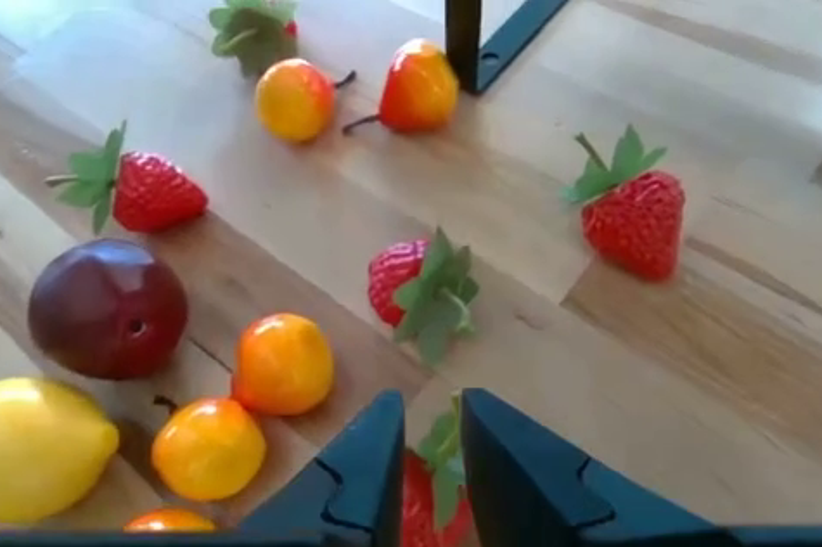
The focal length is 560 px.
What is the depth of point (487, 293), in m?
0.196
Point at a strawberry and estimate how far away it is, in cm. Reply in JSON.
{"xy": [426, 502], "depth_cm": 14.5}
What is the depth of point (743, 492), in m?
0.158
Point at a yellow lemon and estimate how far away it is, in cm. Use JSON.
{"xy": [14, 449], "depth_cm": 15.8}
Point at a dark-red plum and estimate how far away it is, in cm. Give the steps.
Pixel: (106, 310)
Endpoints: (43, 270), (174, 348)
Span in the image = sqrt((174 - 43)**2 + (348 - 270)**2) = 152 px
Actual span ~ 4.5 cm
Depth = focal length * actual span / span in the image = 560 * 4.5 / 152 = 16.6 cm
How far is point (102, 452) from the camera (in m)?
0.167
